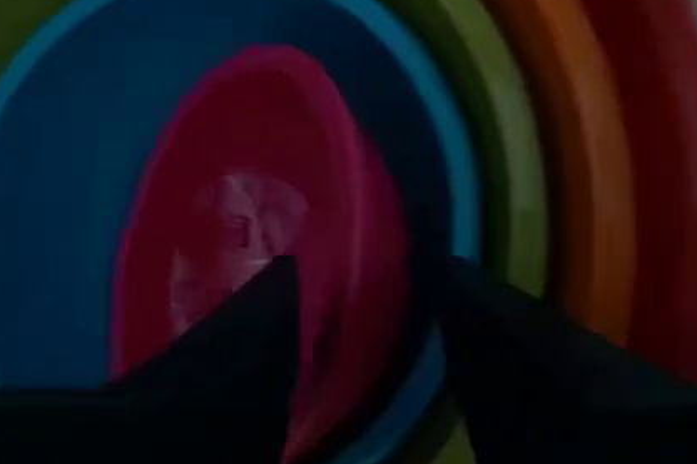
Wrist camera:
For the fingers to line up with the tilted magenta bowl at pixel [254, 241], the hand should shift 2.6 cm to the left.
